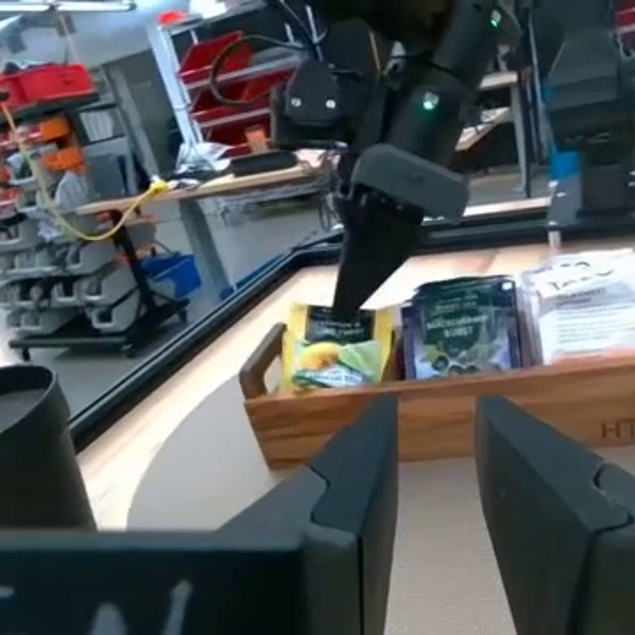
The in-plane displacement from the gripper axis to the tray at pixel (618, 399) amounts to 10.4 centimeters to the right and 7.6 centimeters down.
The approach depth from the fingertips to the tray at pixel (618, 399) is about 15.6 centimeters.
